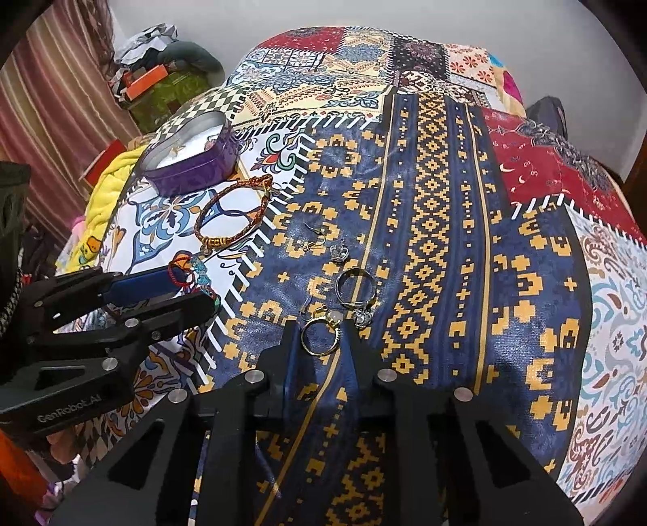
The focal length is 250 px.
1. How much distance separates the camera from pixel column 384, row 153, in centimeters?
16.9
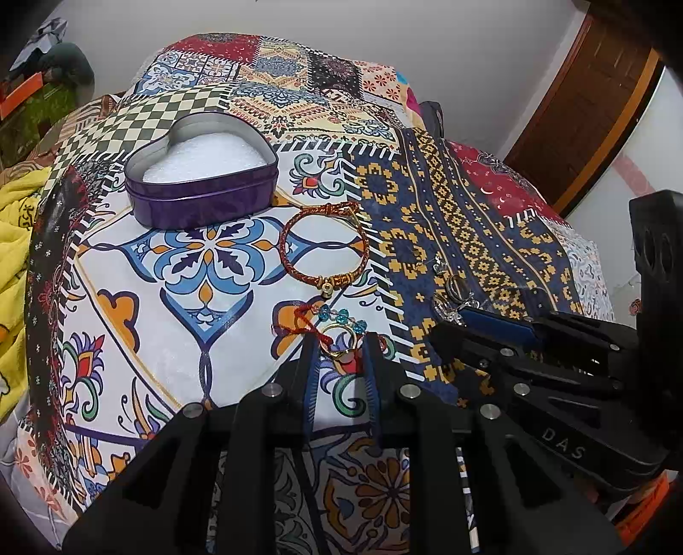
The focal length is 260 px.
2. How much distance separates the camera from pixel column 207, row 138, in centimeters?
15.9
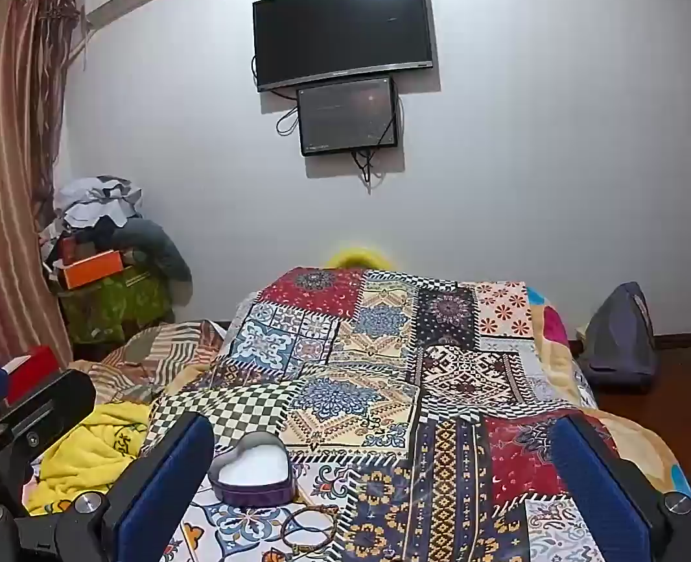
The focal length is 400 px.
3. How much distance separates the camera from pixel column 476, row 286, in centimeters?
98.6
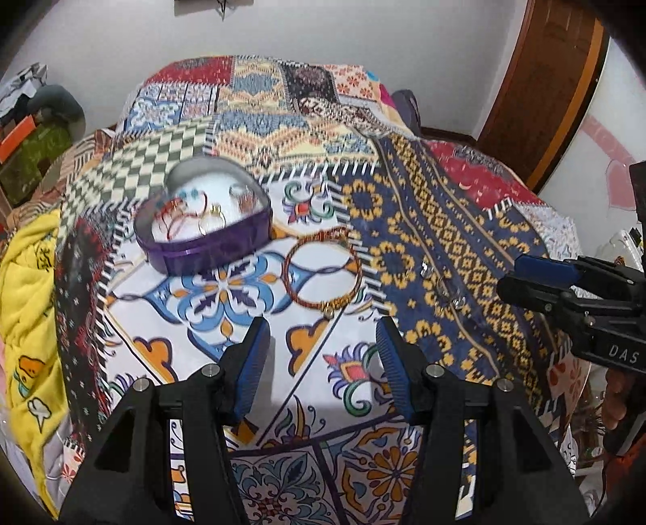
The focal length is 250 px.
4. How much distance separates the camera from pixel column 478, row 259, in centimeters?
19.3
